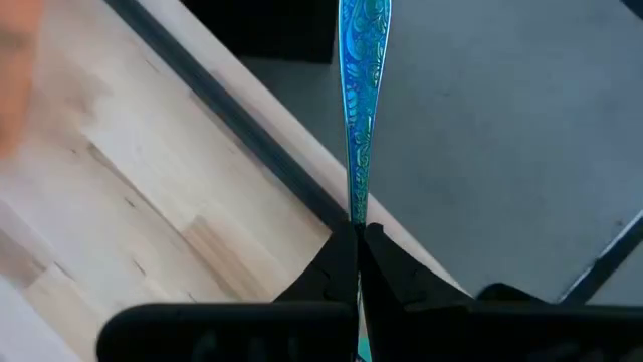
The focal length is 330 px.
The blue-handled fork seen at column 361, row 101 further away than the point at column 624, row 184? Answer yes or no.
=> no
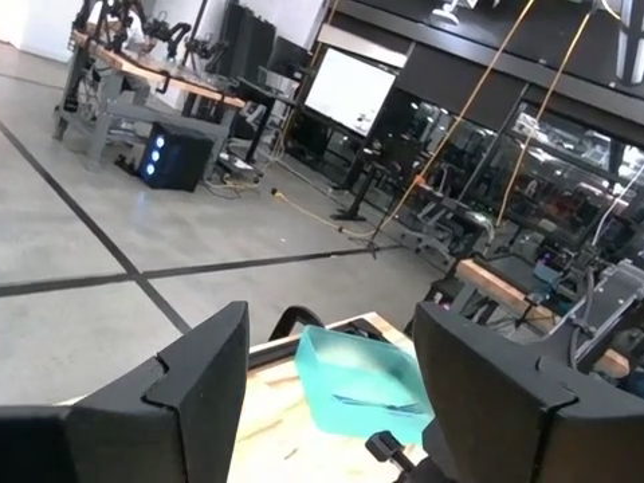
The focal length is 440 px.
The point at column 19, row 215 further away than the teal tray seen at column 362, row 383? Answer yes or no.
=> yes
